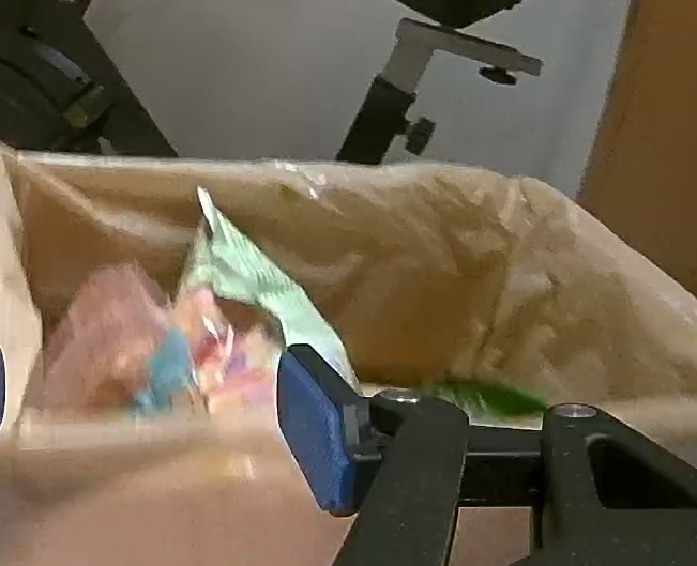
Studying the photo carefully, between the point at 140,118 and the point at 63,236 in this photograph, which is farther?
the point at 140,118

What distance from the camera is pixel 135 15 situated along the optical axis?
1333 mm

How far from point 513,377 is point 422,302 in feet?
0.222

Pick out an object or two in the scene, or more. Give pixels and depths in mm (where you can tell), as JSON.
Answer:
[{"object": "pale green packet", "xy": [251, 281]}, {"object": "cardboard box", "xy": [636, 271], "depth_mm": 378}, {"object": "black exercise bike", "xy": [47, 89], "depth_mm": 1097}]

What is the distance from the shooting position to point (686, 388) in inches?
13.27

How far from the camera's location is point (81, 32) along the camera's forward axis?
42.72 inches

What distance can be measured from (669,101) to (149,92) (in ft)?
3.192

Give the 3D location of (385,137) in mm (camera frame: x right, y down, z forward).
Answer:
(53, -195, 1078)

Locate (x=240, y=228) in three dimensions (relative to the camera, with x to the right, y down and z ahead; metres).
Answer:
(-0.050, -0.025, 0.364)

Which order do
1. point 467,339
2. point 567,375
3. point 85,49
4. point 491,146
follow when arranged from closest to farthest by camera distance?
point 567,375 < point 467,339 < point 85,49 < point 491,146

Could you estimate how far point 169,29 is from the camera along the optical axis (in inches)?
52.50

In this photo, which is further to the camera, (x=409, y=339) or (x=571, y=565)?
(x=409, y=339)

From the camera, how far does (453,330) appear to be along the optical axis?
0.446 metres

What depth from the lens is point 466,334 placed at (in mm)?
449

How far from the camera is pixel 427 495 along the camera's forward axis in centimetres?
8.5

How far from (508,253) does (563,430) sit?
1.119 ft

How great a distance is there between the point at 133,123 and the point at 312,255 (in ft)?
2.754

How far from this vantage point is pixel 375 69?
1.289m
